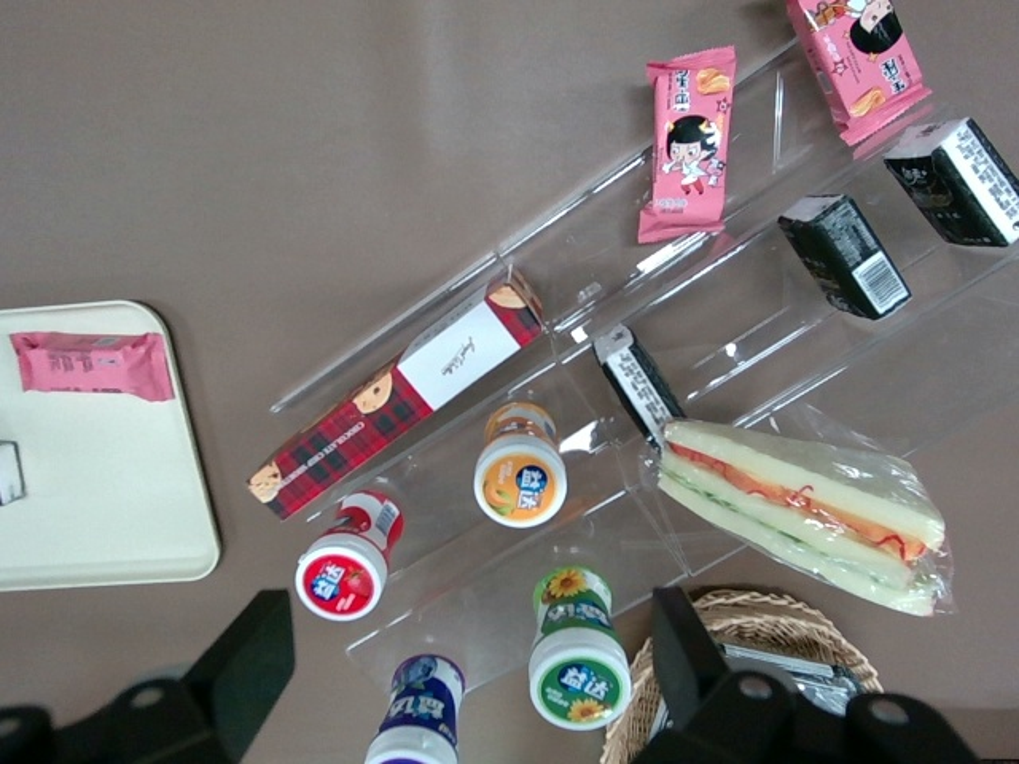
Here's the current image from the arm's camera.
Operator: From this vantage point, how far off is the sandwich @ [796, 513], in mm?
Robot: 312 millimeters
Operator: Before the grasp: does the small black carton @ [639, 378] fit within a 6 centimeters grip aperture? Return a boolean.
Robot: True
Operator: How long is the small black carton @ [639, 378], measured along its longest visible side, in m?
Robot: 0.065 meters
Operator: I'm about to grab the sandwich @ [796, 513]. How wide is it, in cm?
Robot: 7.2 centimeters
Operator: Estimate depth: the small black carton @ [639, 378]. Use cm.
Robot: 36.9 centimeters
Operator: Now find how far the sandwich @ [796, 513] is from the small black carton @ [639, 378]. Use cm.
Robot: 11.4 centimeters
